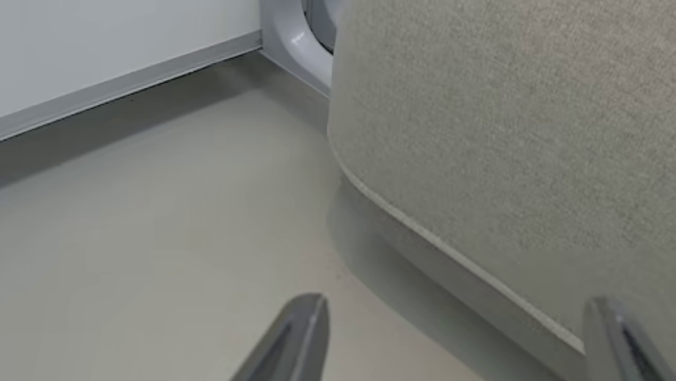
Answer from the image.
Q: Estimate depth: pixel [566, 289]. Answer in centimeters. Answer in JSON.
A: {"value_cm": 37.6}
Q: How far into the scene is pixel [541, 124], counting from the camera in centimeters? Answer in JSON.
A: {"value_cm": 35.3}
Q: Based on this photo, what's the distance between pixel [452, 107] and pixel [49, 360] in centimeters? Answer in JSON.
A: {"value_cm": 35.9}
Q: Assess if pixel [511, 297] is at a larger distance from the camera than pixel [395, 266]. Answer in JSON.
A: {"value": false}
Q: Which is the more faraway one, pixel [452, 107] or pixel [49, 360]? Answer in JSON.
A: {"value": "pixel [49, 360]"}
